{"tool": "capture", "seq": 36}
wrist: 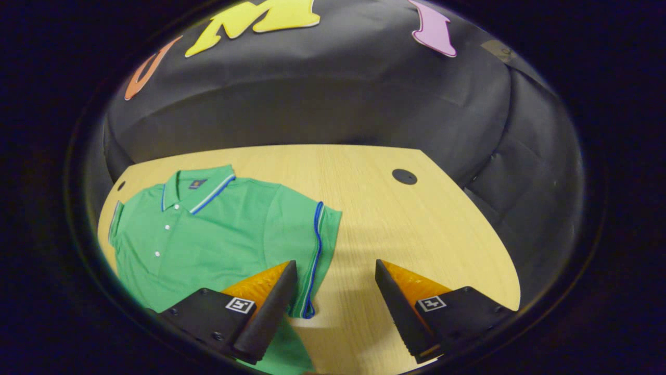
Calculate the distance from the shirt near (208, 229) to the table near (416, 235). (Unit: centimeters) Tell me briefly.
approx 27.7 cm

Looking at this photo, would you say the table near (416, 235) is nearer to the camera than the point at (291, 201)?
yes

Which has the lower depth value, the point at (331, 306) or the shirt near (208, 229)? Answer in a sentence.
That would be the point at (331, 306).

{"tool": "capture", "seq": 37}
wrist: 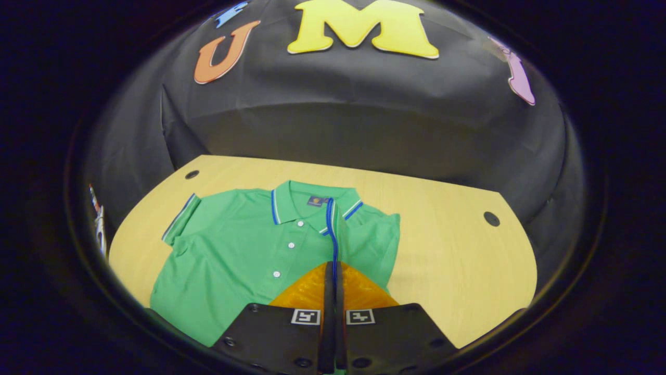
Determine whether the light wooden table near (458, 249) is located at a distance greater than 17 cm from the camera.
yes

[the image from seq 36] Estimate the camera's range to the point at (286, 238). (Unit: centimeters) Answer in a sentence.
The depth is 18.3 cm.

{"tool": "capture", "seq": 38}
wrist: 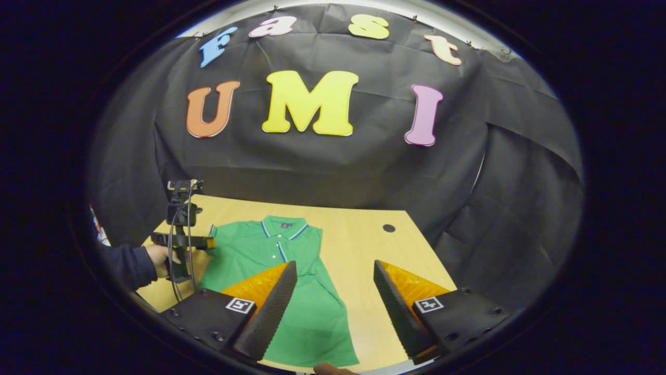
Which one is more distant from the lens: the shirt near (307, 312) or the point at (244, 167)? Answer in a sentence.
It would be the point at (244, 167).

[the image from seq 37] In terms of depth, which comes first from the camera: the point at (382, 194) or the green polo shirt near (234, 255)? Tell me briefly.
The green polo shirt near (234, 255).

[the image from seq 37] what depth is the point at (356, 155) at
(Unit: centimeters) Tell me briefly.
Depth: 41.3 cm.

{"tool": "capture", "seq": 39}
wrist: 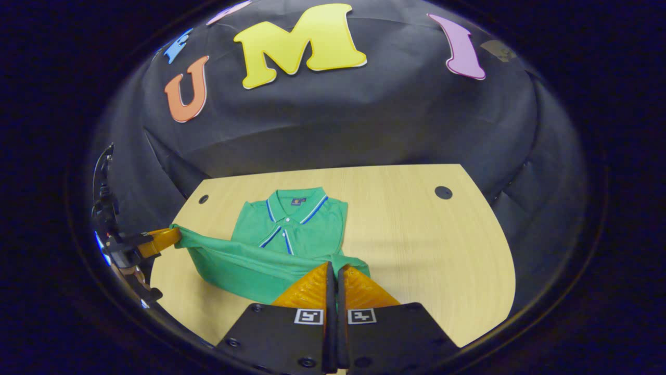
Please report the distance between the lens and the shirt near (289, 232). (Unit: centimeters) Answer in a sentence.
It's 37.6 cm away.

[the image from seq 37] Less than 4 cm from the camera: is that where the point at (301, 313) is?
no

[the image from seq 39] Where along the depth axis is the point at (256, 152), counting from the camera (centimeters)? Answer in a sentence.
Its depth is about 52.3 cm.

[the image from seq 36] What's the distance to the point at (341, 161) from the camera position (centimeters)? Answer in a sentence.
The point at (341, 161) sits about 34.5 cm away.

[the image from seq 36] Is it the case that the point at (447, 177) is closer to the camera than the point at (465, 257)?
no

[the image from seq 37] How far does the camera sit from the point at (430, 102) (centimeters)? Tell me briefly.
Maybe 27.3 cm.

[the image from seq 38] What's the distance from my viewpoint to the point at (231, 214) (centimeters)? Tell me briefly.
Close to 60.5 cm.

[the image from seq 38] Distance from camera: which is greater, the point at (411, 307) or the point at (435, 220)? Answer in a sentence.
That would be the point at (435, 220).

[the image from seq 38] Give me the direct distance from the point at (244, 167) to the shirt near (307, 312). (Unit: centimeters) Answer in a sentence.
The distance is about 64.8 cm.

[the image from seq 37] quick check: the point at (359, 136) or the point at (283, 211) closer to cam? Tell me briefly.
The point at (283, 211), it seems.

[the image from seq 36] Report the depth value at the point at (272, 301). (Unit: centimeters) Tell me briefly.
7.8 cm.

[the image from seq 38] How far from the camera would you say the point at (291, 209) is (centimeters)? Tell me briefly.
Looks like 71.7 cm.

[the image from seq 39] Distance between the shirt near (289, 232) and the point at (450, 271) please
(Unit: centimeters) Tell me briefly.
Just about 37.4 cm.

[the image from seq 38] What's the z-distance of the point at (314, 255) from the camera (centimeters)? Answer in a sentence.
It's 46.9 cm away.

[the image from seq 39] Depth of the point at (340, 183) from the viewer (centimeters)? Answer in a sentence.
That's 50.3 cm.

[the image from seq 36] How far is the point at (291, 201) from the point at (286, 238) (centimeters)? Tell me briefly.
approx 7.0 cm

